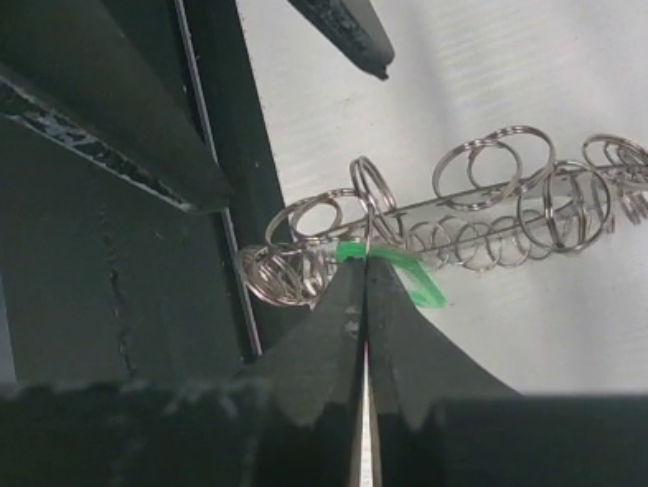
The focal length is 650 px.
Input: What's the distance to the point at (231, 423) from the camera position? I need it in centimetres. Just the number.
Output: 3.4
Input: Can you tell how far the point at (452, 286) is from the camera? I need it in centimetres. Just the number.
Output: 28.8
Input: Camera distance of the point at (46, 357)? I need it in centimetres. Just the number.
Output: 35.2
